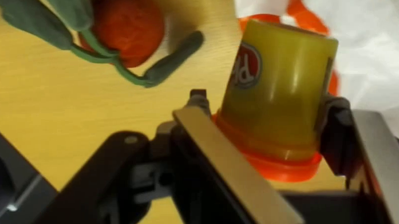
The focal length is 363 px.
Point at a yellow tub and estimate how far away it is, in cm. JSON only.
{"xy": [278, 93], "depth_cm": 13.7}
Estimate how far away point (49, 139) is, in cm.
56.5
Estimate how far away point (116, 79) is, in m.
0.453
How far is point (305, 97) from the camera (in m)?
0.137
